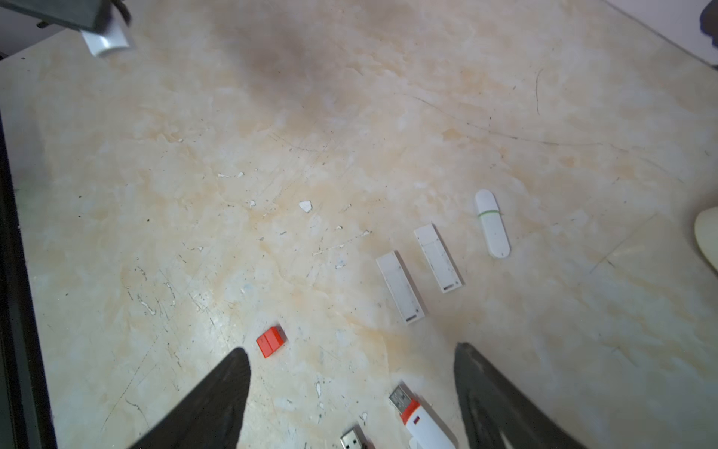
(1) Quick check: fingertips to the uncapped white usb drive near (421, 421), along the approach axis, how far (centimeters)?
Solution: 3.9 cm forward.
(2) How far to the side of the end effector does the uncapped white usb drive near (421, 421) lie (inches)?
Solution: Maybe 2.0 in to the right.
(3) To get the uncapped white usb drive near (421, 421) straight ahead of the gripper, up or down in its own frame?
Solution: Move down.
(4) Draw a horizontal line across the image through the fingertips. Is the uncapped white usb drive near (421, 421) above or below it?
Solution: The uncapped white usb drive near (421, 421) appears below the fingertips in the image.
